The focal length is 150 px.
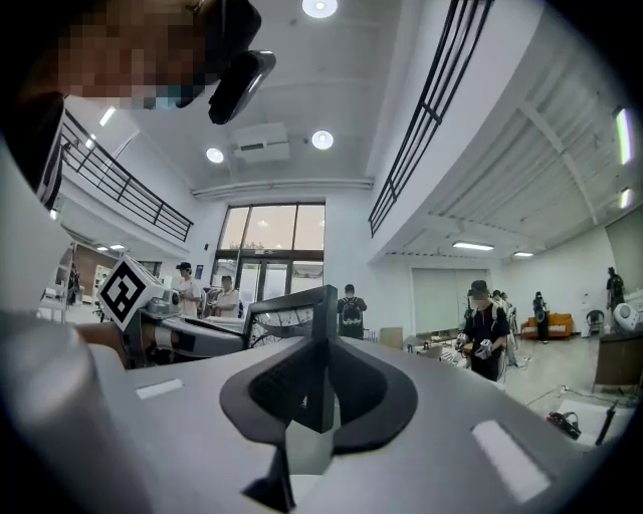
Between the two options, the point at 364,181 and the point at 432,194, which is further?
the point at 364,181

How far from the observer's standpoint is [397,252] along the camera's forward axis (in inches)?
146.90

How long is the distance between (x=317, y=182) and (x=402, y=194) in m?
2.838

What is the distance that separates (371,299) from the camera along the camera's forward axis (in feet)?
11.760

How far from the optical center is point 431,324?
133.53 inches

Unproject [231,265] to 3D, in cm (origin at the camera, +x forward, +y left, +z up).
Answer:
(422.5, 270.2, -13.6)

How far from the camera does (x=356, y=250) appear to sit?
3969 mm

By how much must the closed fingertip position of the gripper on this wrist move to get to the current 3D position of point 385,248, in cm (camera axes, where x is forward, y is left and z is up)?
(274.3, -127.7, 30.0)

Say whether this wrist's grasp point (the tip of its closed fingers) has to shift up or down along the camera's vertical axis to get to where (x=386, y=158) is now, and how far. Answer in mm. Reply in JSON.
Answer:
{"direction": "up", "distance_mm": 2428}

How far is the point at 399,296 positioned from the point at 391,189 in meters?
2.579

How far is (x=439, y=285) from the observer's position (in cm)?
368.7

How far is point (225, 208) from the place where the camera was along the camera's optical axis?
180.49 inches

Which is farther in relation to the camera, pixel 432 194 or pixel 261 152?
pixel 261 152

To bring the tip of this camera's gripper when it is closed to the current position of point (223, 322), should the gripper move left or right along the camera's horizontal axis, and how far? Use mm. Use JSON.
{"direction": "left", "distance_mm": 964}

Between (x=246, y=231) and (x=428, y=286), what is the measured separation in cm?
568.0

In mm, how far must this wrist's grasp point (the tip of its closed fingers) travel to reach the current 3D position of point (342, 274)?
3773

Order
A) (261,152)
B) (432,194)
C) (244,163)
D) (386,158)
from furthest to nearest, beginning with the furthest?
1. (244,163)
2. (261,152)
3. (386,158)
4. (432,194)

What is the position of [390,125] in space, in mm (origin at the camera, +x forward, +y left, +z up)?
(2440, -1486, 2891)

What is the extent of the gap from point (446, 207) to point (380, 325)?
2.869 m

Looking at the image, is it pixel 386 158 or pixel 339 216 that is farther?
pixel 339 216

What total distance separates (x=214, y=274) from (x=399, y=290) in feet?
17.584

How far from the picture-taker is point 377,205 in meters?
3.474

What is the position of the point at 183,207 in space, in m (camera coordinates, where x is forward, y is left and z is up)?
(3.823, 4.505, 1.768)

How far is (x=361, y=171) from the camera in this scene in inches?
167.02

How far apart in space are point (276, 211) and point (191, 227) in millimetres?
3076

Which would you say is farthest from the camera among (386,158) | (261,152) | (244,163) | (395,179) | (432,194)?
(244,163)

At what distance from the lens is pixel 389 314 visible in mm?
3450
